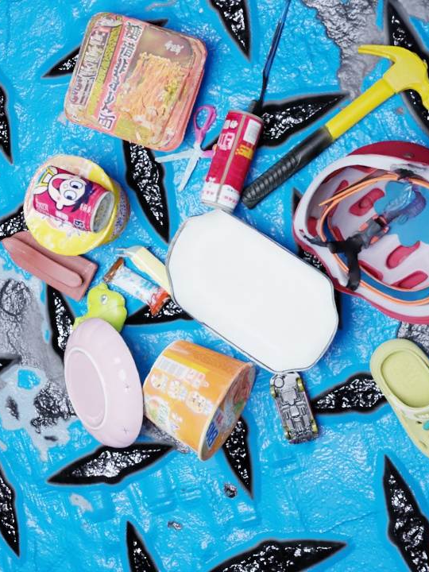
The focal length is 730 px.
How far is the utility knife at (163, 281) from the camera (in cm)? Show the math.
Edges: (143, 246), (151, 323)
Real span across the view ≈ 11.4 cm
Apparent span = √((151 − 143)² + (323 − 246)²) = 77 px
Depth = focal length × real span ÷ apparent span = 730 × 11.4 ÷ 77 = 108.1 cm
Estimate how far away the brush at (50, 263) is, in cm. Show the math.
Edges: (2, 239), (89, 286)
Real span across the view ≈ 14.9 cm
Apparent span = √((89 − 2)² + (286 − 239)²) = 99 px
Depth = focal length × real span ÷ apparent span = 730 × 14.9 ÷ 99 = 109.9 cm
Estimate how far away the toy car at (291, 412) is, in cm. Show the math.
Edges: (282, 373), (304, 442)
Real span across the view ≈ 10.2 cm
Apparent span = √((304 − 282)² + (442 − 373)²) = 72 px
Depth = focal length × real span ÷ apparent span = 730 × 10.2 ÷ 72 = 103.4 cm
